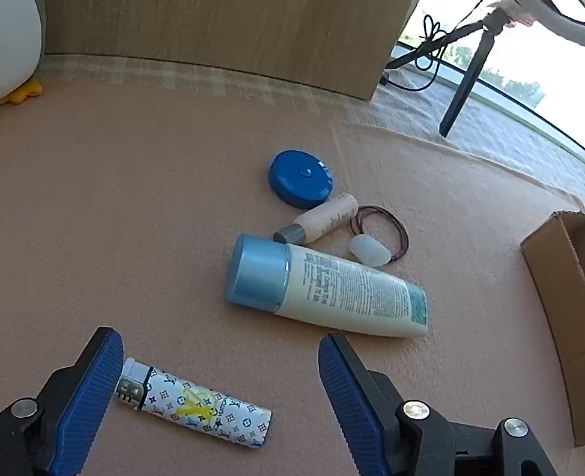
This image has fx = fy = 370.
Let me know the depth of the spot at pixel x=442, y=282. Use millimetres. about 295 millimetres
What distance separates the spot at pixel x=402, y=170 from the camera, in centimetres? about 35.8 centimetres
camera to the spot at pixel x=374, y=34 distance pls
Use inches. about 13.7 inches
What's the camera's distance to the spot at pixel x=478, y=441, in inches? about 2.8 inches
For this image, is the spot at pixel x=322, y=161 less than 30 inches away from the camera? yes
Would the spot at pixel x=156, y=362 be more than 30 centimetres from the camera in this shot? no
